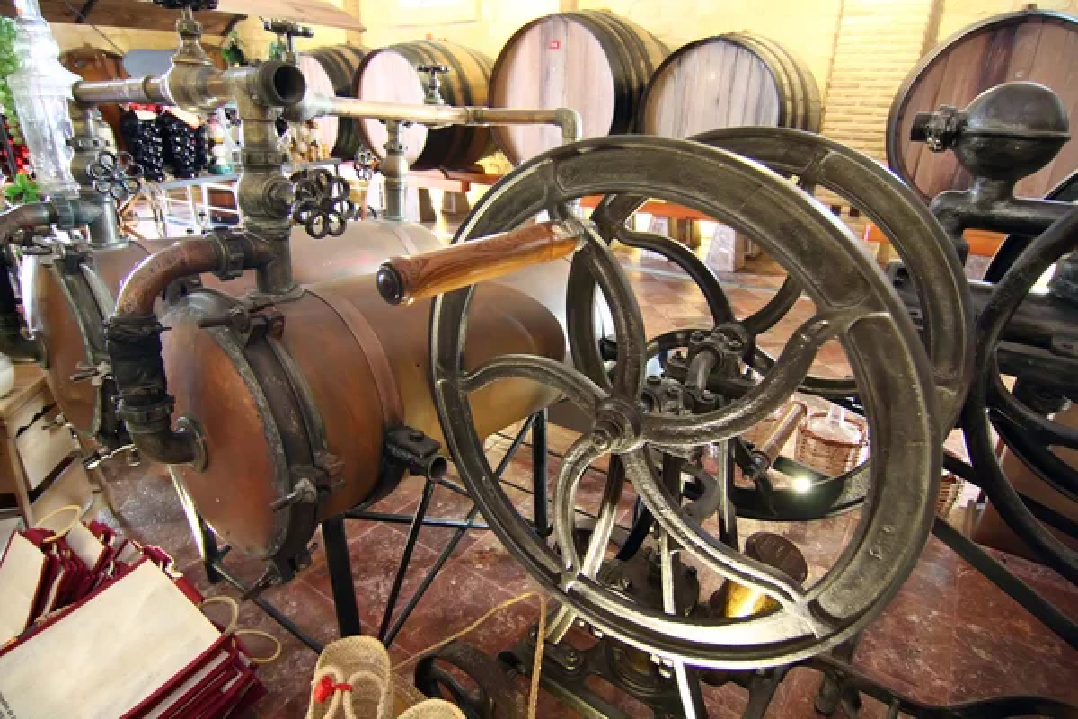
What's the distance from my viewpoint to the copper pipe seen at x=148, y=342 (m)? Digits only.
=> 1.39
Which has the larger depth value, the wooden barrel seen at x=728, y=88 or the point at x=241, y=241?
=> wooden barrel seen at x=728, y=88
how far away is the point at x=888, y=365 from the camera in this shot
In m, please. Digits only.
=> 0.93
Where along the depth axis is the point at x=200, y=396, counting from the camera (m)? Digits only.
=> 1.47
How far into the scene is the point at x=336, y=428, counting from the camera (m)? Digits only.
=> 1.39
How much is the distance from the point at x=241, y=241 to the wooden barrel seen at x=728, y=88 (m)? Digits only.
=> 2.44
